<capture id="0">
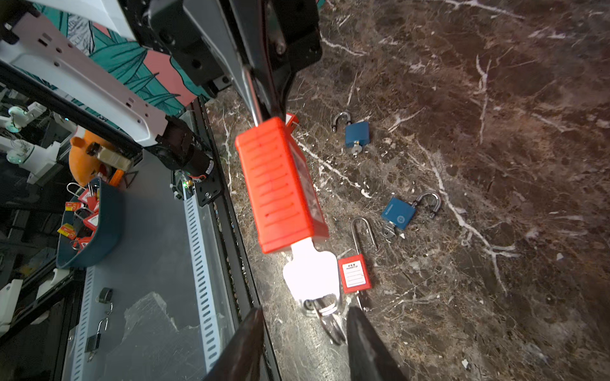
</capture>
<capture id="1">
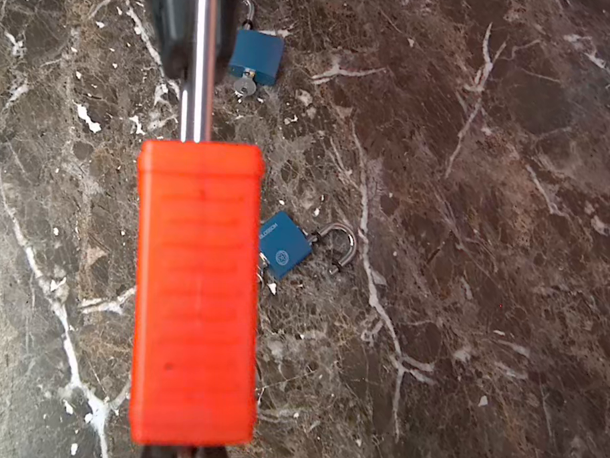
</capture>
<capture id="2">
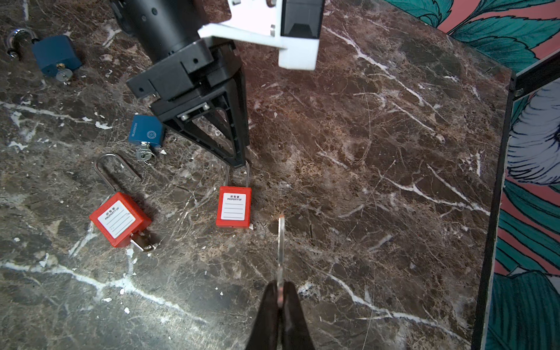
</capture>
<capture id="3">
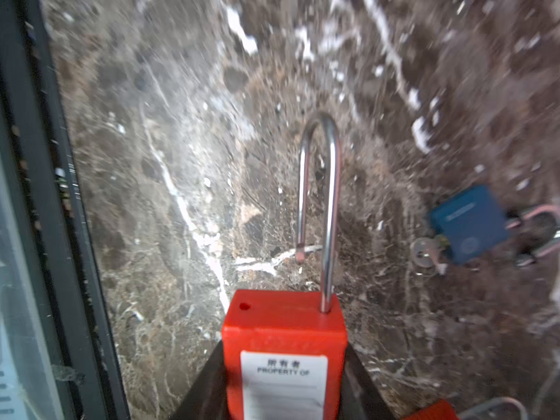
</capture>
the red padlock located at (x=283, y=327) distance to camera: 71 mm
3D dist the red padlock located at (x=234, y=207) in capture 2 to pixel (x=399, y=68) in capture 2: 364 mm
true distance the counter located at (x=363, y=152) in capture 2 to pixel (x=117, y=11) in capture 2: 301 mm
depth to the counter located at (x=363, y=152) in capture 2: 301 mm
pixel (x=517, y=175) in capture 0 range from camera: 289 mm
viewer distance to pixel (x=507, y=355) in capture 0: 233 mm
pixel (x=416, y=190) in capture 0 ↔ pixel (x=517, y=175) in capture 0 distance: 124 mm
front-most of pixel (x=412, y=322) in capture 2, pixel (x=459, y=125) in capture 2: pixel (x=412, y=322) in capture 2
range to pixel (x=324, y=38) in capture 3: 156 mm
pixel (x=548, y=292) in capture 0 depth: 238 mm
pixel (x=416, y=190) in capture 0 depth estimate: 336 mm
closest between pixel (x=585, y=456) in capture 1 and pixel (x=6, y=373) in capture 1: pixel (x=6, y=373) in capture 1
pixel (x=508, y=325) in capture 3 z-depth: 162 mm
